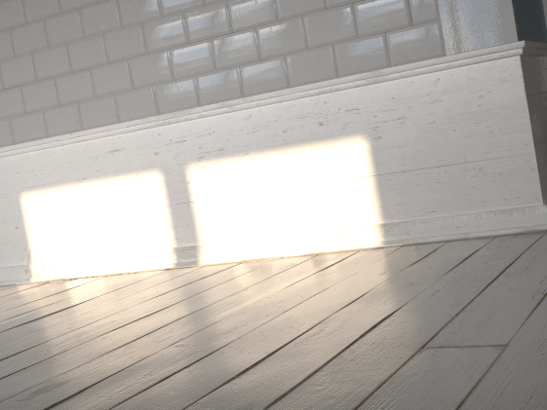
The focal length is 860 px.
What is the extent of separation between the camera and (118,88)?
3388 mm

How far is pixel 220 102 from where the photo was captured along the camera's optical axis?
3179 mm

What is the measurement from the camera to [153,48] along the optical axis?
3.28 metres

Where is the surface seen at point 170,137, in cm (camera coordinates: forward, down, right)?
(334, -26, -40)

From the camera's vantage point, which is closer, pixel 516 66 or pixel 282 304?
pixel 282 304

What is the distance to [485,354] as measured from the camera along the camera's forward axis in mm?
1469

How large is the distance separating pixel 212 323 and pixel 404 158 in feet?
3.52

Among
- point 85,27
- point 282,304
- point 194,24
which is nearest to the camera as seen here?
point 282,304

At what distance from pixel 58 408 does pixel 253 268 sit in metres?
1.43

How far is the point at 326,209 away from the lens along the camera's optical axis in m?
3.07

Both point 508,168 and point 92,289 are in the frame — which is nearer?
point 508,168

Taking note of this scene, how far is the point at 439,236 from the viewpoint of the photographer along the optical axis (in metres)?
2.87

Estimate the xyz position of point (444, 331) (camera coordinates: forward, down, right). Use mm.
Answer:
(1662, 244, 328)

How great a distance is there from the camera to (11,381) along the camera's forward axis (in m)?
1.89

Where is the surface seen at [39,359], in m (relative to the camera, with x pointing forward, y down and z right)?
(2.06, 0.37, -0.56)

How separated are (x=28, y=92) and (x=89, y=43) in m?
0.38

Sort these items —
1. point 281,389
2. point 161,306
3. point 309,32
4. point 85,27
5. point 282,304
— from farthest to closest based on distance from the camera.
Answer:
point 85,27 > point 309,32 > point 161,306 > point 282,304 > point 281,389

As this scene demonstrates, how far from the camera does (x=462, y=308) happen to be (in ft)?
6.00

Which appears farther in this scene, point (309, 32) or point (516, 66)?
point (309, 32)

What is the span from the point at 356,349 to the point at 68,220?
224cm

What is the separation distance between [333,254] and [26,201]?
1487 millimetres

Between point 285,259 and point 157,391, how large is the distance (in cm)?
150

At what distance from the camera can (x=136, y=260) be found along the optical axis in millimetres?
3480
